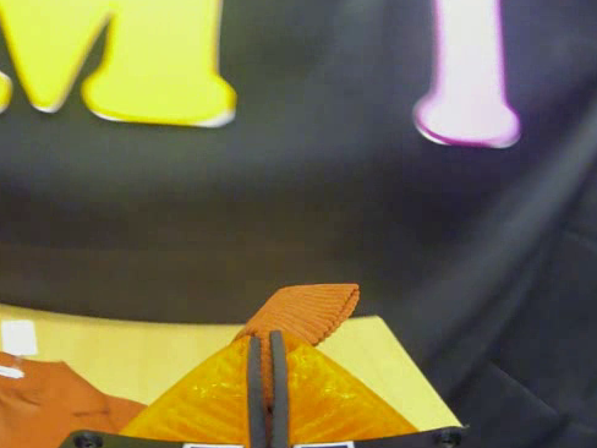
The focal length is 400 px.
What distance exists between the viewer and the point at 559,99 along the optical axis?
0.490 meters

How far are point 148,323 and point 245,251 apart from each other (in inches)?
8.14

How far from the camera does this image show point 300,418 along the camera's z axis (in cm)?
8.9

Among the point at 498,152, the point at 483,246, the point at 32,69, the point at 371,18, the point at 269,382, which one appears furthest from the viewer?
the point at 483,246

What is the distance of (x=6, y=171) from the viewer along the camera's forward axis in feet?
1.109

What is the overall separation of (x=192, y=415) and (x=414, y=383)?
49.4 cm

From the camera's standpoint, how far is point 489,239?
0.592m

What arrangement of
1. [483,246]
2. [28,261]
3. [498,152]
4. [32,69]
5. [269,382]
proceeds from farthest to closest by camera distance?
1. [483,246]
2. [498,152]
3. [28,261]
4. [32,69]
5. [269,382]

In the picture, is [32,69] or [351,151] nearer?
[32,69]

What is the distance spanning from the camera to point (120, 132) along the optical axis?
13.88 inches

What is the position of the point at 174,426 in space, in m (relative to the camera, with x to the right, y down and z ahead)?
(-0.029, 0.058, 0.082)

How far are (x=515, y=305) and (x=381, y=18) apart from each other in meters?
0.673

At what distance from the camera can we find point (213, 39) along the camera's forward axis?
0.330m

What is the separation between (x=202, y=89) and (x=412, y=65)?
240mm

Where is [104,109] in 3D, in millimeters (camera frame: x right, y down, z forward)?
(-191, -123, 335)

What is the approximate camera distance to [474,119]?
45.7cm

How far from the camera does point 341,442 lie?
7.3cm

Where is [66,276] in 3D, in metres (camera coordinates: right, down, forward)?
(-0.294, 0.088, 0.439)

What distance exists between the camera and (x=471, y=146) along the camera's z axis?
18.88 inches

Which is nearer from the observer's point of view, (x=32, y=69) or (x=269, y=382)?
(x=269, y=382)

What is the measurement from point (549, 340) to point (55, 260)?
34.09 inches

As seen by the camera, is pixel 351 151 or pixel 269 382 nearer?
pixel 269 382

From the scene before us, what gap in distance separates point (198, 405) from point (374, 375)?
0.475 meters
